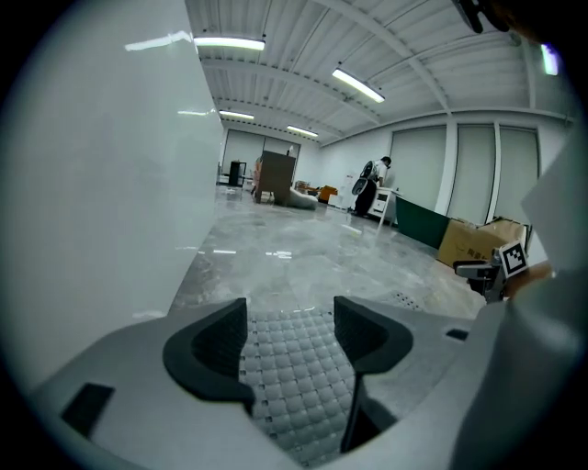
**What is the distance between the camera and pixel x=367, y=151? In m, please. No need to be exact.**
3.73 meters

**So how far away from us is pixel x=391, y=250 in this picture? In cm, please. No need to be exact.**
103 centimeters

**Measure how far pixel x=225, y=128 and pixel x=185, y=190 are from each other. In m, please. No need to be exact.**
7.17 meters

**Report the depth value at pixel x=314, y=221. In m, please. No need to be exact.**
1.49 meters

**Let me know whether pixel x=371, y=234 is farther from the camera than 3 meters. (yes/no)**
no

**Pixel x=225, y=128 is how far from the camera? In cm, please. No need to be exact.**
517 centimeters

